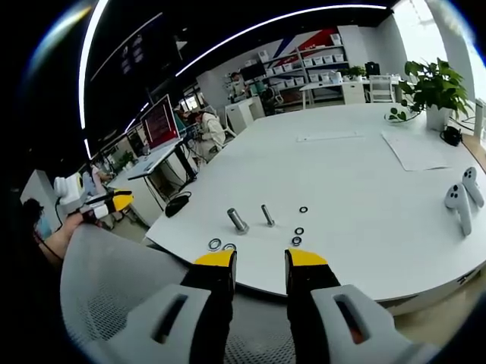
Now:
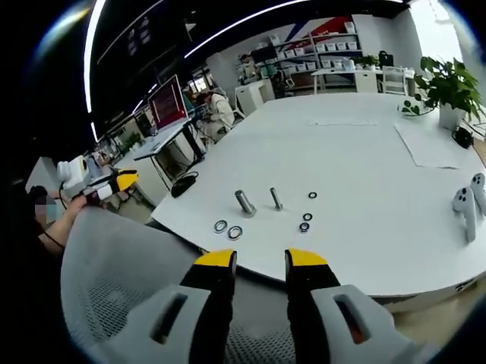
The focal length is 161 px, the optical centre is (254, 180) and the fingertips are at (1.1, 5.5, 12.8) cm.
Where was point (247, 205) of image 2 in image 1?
[240, 223]
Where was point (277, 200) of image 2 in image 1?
[269, 217]
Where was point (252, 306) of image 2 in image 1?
[250, 320]
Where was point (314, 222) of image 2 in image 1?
[306, 236]
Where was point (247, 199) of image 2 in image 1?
[239, 217]
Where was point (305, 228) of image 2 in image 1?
[297, 242]
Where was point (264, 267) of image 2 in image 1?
[260, 282]
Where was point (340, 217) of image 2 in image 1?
[332, 228]
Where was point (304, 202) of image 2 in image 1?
[295, 216]
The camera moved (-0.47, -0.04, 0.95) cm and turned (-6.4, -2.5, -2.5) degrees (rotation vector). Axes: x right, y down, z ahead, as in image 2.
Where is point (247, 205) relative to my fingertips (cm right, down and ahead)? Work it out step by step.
Same point in image 1: (240, 223)
Lens distortion: small
With the camera's turn undone = (240, 223) rotated by (6.4, 2.5, 2.5) degrees = (246, 204)
Shift in x = 246 − 247 = -1 px, too small to triangulate
Depth by eye ≈ 34.8 cm
Right of the camera ≈ -1.5 cm
Down from the camera ≈ 5.7 cm
From the fingertips = (right, down, depth) − fingertips = (-1.5, 5.7, 34.8) − (1.1, 5.5, 12.8) = (-2.6, 0.2, 22.0) cm
If I closed now, would that point be between the fingertips? no
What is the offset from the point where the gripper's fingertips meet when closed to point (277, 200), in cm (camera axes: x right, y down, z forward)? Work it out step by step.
Same point in image 1: (269, 217)
Lens distortion: small
With the camera's turn undone = (269, 217) rotated by (6.4, 2.5, 2.5) degrees = (275, 199)
Shift in x = 275 − 277 = -2 px, too small to triangulate
Depth by eye ≈ 33.2 cm
Right of the camera ≈ 4.8 cm
Down from the camera ≈ 4.3 cm
From the fingertips = (right, down, depth) − fingertips = (4.8, 4.3, 33.2) − (1.1, 5.5, 12.8) = (3.7, -1.2, 20.4) cm
If I closed now, would that point be between the fingertips? no
